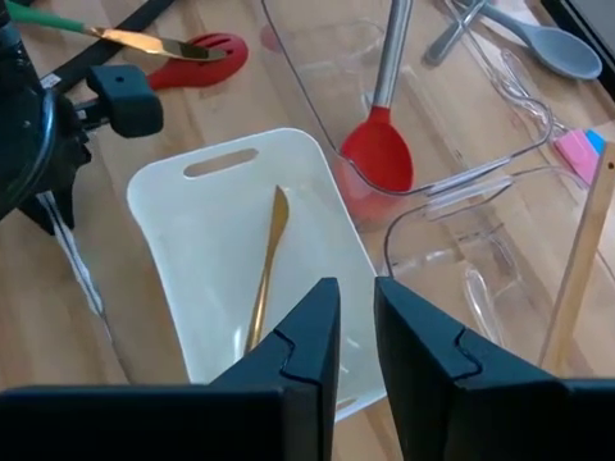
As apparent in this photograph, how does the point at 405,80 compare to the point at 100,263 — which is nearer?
the point at 100,263

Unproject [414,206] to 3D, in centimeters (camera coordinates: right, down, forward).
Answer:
(10.1, -2.2, 38.9)

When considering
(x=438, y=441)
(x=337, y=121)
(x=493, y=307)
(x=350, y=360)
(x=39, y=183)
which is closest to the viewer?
(x=438, y=441)

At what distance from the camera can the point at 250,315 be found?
0.334m

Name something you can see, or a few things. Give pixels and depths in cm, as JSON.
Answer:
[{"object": "red spoon", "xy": [379, 146], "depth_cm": 38.2}, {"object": "white tray", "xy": [194, 256], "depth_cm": 34.6}, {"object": "wooden stick", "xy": [583, 256], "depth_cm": 28.5}, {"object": "gold utensil", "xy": [268, 261], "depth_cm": 34.3}]

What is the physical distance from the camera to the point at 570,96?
45.7 centimetres

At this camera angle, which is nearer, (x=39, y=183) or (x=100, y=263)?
(x=39, y=183)

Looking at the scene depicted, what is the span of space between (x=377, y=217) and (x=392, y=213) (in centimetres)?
1.6

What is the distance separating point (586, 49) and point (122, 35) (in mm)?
496

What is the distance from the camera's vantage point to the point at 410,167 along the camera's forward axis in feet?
1.241

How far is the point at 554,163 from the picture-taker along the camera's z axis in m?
0.424

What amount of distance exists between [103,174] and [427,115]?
313 millimetres

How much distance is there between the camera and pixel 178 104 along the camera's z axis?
39.9cm

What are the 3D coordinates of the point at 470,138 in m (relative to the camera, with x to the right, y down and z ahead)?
(0.168, -0.094, 0.422)

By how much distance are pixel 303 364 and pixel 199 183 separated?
0.282 metres

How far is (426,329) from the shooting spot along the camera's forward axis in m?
0.076

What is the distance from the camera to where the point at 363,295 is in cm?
29.9

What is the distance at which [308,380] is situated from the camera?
0.059 m
